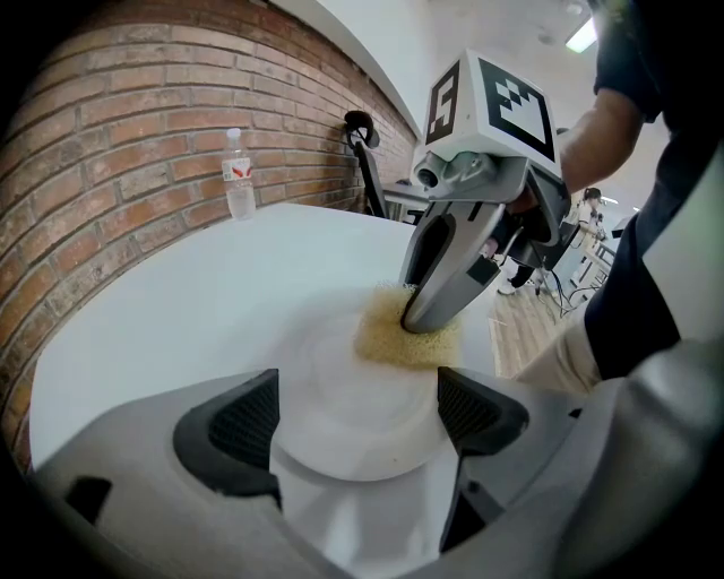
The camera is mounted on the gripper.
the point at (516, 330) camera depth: 109 cm
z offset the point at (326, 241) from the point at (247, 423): 25 cm
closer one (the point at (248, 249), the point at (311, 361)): the point at (311, 361)
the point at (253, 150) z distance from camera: 37 cm
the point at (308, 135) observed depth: 51 cm
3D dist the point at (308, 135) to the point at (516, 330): 184 cm
